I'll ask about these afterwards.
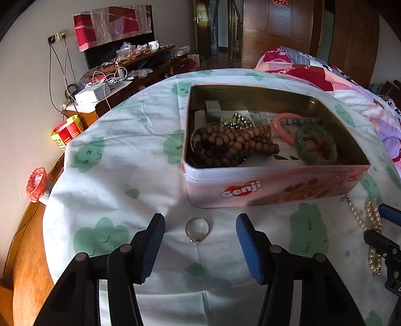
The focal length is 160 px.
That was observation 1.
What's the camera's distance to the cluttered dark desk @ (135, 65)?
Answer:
about 1.145 m
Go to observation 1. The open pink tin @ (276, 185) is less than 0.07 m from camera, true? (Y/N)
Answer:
N
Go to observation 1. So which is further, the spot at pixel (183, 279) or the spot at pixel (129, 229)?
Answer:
the spot at pixel (129, 229)
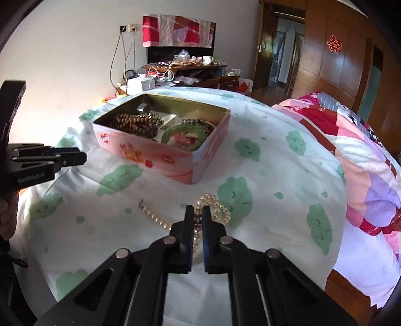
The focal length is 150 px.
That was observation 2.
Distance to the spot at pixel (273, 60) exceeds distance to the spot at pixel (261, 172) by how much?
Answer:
about 2.574 m
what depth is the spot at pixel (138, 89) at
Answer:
about 0.992 m
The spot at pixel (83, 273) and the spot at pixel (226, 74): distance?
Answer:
about 1.989 m
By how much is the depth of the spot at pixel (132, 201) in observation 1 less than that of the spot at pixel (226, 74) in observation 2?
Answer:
1.436 m
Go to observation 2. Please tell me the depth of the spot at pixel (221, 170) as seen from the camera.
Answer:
about 0.204 m
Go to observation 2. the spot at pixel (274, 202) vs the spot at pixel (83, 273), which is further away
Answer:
the spot at pixel (274, 202)
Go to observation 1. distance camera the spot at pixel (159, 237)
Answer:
about 0.099 m
